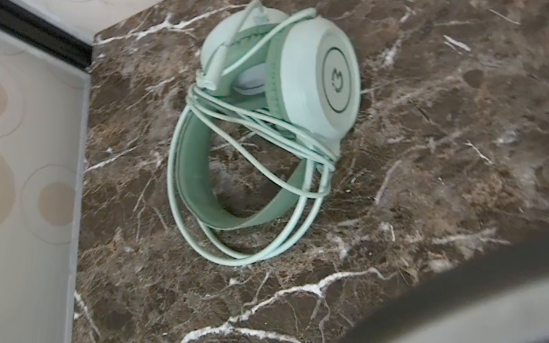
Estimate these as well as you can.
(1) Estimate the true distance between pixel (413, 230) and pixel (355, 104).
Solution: 0.114 m
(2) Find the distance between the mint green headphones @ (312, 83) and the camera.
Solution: 0.299 m
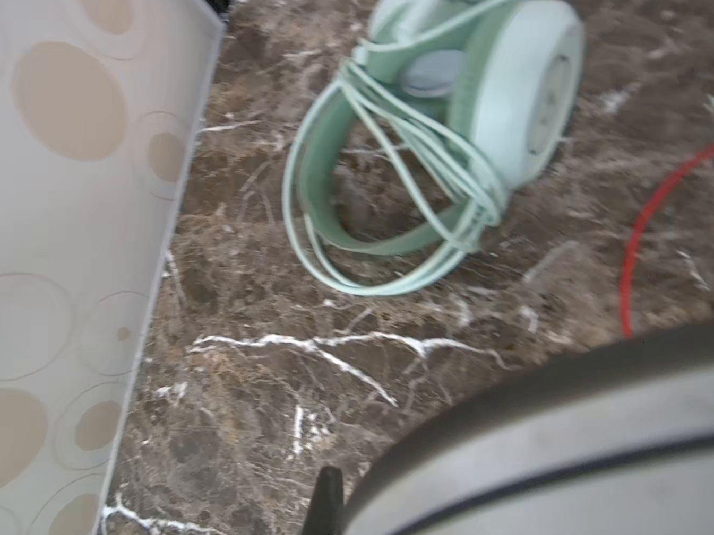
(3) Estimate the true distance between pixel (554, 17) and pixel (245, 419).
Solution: 0.358 m
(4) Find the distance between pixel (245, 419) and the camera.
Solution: 0.330 m
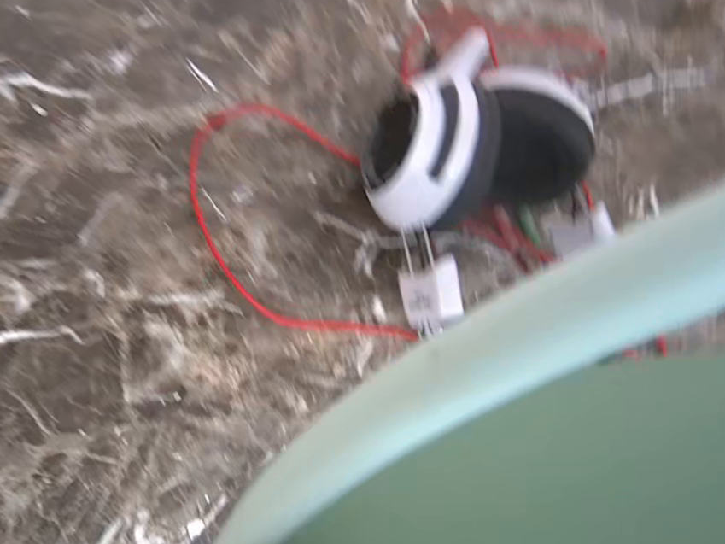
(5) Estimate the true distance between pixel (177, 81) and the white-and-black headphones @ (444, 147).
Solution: 0.188 m
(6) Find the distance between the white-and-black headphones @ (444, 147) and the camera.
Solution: 0.366 m
